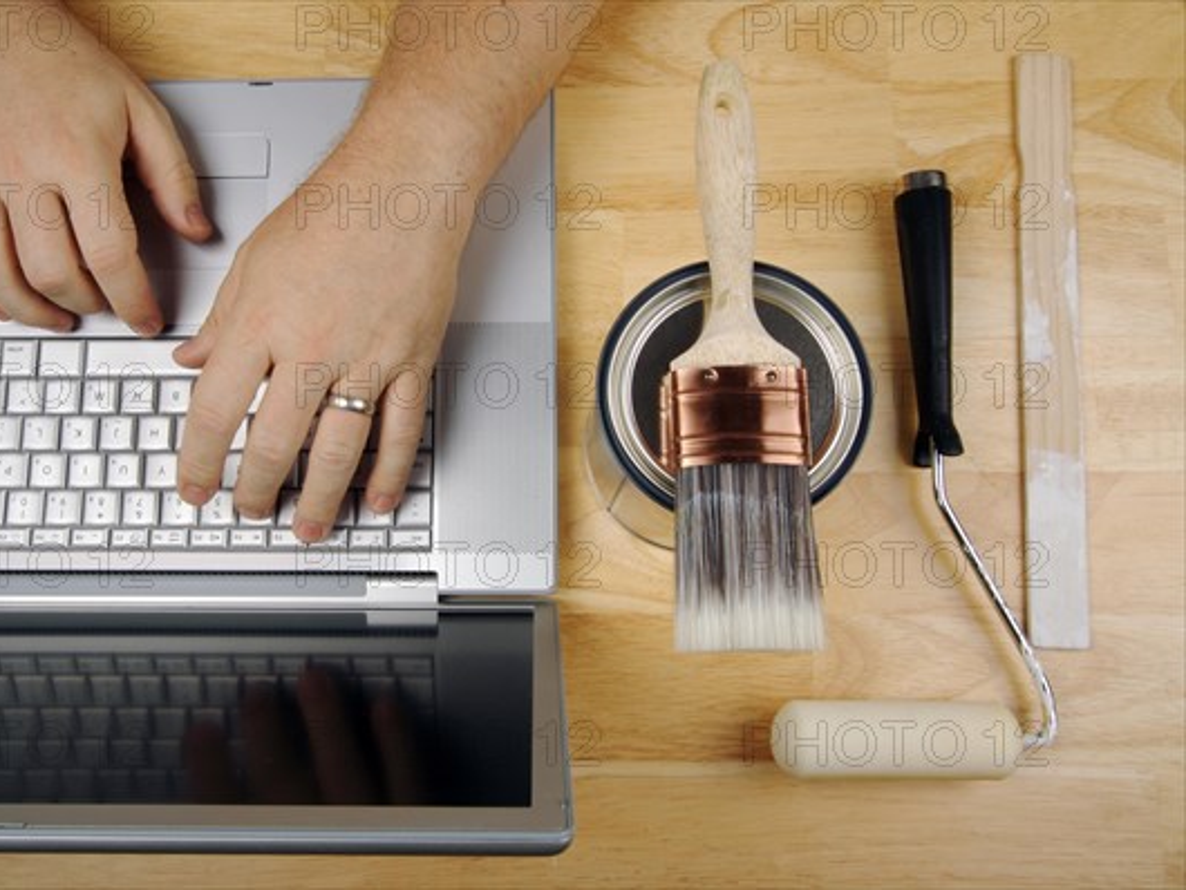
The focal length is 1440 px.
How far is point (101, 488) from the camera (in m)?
0.672
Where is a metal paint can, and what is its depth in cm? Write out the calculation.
Location: (667, 341)
Opposite edges: (587, 439), (855, 334)
Size in pixels = √((855 − 587)² + (439 − 334)²) = 288 px
Real size ≈ 12.9 cm
Depth = focal length × real size / size in pixels = 1440 × 12.9 / 288 = 64.5 cm
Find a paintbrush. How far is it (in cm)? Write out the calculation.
Location: (737, 423)
Opposite edges: (719, 61), (750, 647)
Size in pixels = √((750 − 719)² + (647 − 61)²) = 587 px
Real size ≈ 23.7 cm
Depth = focal length × real size / size in pixels = 1440 × 23.7 / 587 = 58.1 cm
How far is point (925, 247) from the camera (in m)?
0.693
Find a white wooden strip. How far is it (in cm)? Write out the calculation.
Location: (1050, 363)
Opposite edges: (1041, 54), (1059, 645)
Size in pixels = √((1059 − 1041)² + (645 − 54)²) = 591 px
Real size ≈ 29.1 cm
Depth = focal length × real size / size in pixels = 1440 × 29.1 / 591 = 70.9 cm
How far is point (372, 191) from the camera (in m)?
0.661
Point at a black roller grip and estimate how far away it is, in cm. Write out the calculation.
Location: (929, 307)
Opposite edges: (923, 171), (929, 464)
Size in pixels = √((929 − 923)² + (464 − 171)²) = 293 px
Real size ≈ 14.0 cm
Depth = focal length × real size / size in pixels = 1440 × 14.0 / 293 = 68.8 cm
